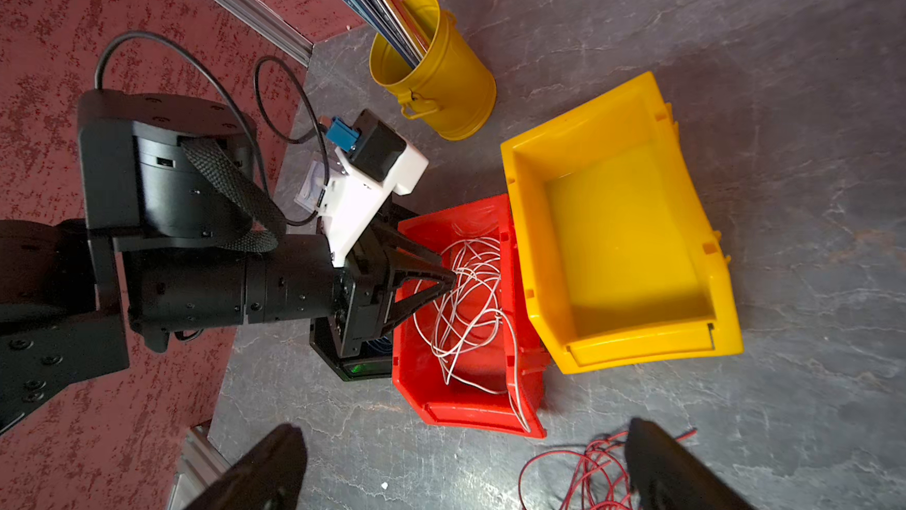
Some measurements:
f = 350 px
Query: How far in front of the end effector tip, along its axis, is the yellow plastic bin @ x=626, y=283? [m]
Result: 0.187 m
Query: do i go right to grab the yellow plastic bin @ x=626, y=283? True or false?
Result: true
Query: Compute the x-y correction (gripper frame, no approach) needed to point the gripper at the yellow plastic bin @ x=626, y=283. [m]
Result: 0.138 m to the right, then 0.070 m down
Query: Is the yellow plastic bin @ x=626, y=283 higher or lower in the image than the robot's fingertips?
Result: higher
